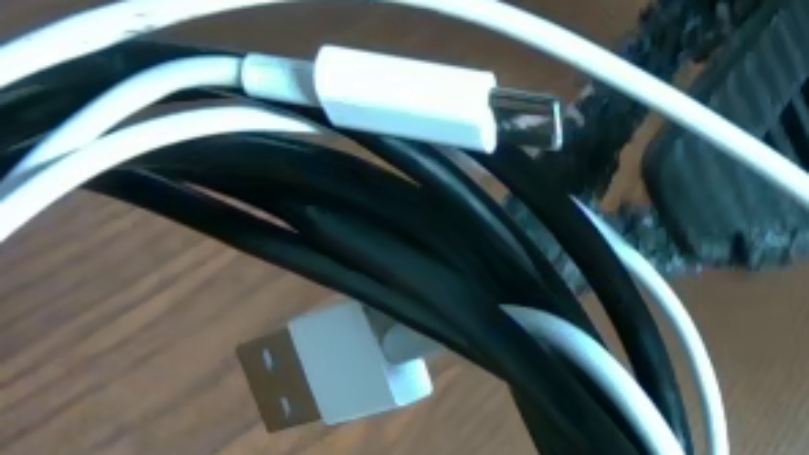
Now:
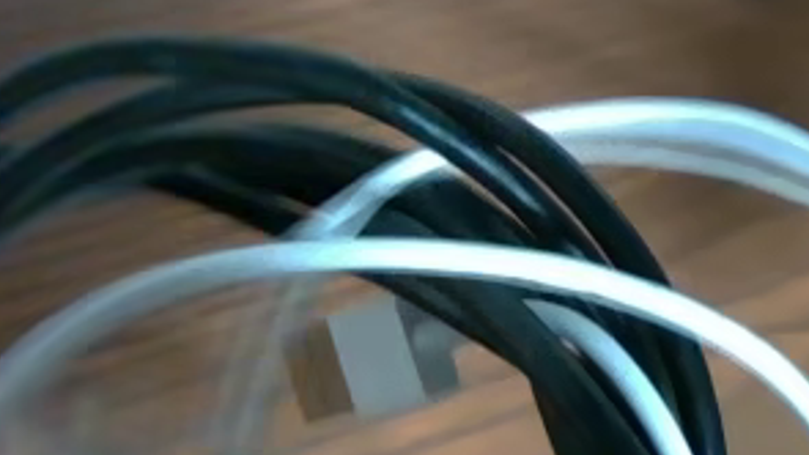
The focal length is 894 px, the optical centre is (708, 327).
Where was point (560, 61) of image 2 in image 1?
hidden
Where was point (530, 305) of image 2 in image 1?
moved
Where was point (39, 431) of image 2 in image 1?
out of view
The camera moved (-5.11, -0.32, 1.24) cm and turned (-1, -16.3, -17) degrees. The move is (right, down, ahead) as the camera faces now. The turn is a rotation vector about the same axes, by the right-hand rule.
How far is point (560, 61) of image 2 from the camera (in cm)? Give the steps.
Same point in image 1: hidden, so can't triangulate
Depth by eye: about 30.1 cm
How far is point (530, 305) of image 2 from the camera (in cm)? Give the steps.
Same point in image 1: it moved, so can't triangulate
Depth by eye: about 8.8 cm
